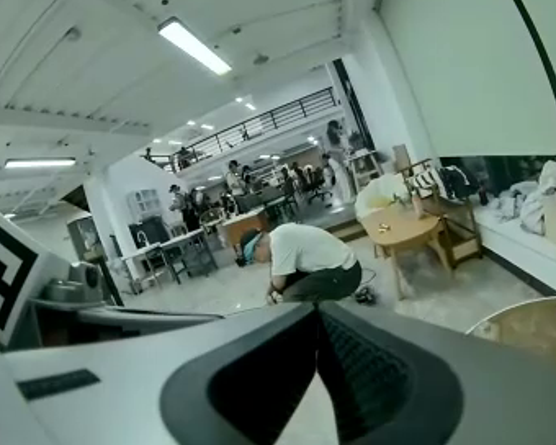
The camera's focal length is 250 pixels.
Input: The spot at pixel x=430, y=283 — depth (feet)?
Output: 5.4
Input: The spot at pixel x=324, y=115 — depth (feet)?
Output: 13.9
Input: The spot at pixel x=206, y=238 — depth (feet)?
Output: 14.9
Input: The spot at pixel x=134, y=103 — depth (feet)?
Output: 10.4
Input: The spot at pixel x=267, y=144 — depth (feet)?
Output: 14.7
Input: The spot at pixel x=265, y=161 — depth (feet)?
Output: 15.1
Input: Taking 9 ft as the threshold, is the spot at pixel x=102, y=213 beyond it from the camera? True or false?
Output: True.
